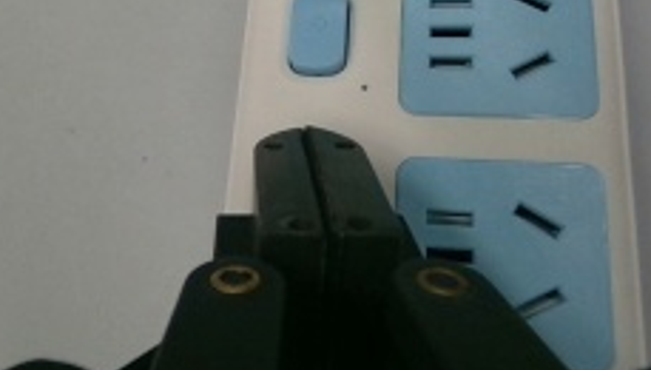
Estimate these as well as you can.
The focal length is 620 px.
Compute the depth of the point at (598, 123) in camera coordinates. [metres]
About 0.11 m.

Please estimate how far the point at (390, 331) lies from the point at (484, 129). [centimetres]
About 5 cm.

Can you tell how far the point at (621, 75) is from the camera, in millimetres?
About 116 mm.

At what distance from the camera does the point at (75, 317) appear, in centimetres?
About 14 cm.

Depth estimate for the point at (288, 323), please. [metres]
About 0.07 m.

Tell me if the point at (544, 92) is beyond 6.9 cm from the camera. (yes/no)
Yes.

